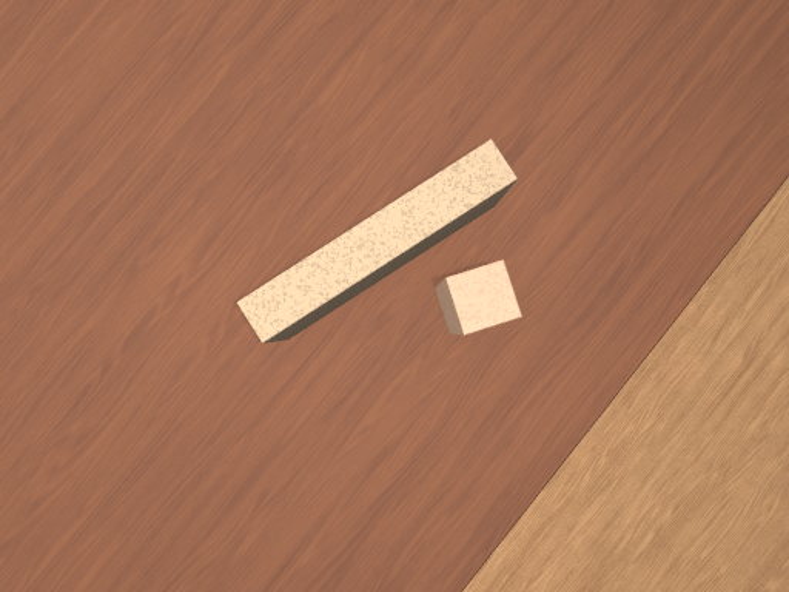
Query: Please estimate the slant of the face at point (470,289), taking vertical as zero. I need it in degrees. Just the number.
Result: 90
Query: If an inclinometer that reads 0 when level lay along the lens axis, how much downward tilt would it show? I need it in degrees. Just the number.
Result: 87
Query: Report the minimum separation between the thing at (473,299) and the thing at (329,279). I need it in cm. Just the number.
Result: 3.5
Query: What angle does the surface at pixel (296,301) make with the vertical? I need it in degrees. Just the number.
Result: 90
